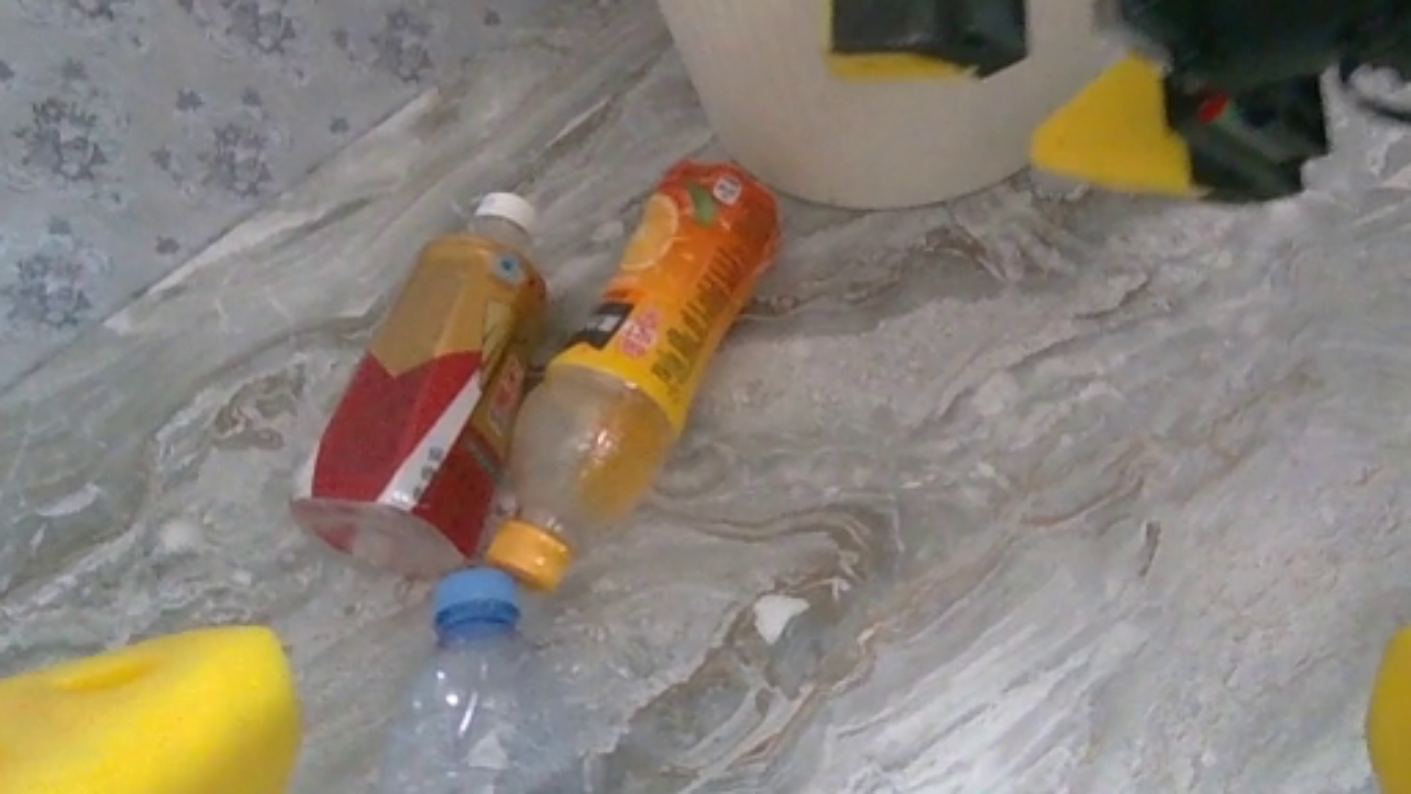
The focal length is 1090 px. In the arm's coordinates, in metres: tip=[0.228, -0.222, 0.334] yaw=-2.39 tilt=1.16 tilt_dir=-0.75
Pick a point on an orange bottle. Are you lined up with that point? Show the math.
Orange bottle: pixel (599, 425)
Going straight down, the gripper lands: below the image
Gap right in the image ≈ -0.136 m
Gap up in the image ≈ 0.206 m
Image right, in the arm's axes = (cos(yaw), sin(yaw)) = (cos(-2.39), sin(-2.39)) = (-0.731, -0.683)
Image up, in the arm's axes = (-sin(yaw), cos(yaw)) = (0.683, -0.731)
Move = gap right * image right + gap up * image up = -0.136 * (-0.731, -0.683) + 0.206 * (0.683, -0.731) = (0.240, -0.058) m
Target = tip + move = (0.228, -0.222) + (0.240, -0.058) = (0.468, -0.280) m
Length of the move = sqrt(0.240^2 + (-0.058)^2) = 0.247 m
Lined up (within 0.02 m)? 0.247 >= 0.02, so no
